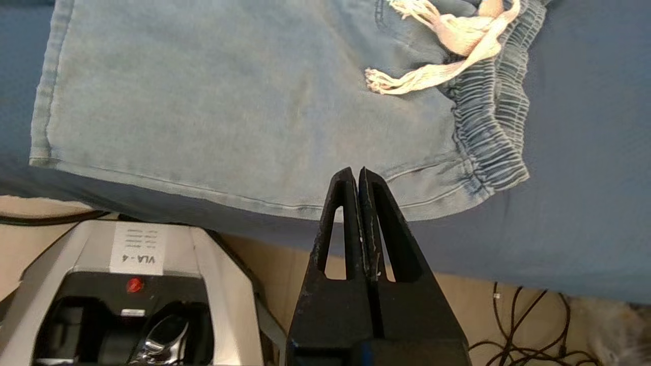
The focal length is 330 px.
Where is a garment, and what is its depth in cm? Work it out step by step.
Location: (206, 102)
Opposite edges: (34, 110), (526, 110)
Size in pixels = 526 - 34 = 492 px
True size ≈ 45.3 cm
Distance = focal length · true size / size in pixels = 330 · 45.3 / 492 = 30.4 cm
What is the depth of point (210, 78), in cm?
30.5
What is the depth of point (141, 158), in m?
0.305
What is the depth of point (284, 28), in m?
0.301
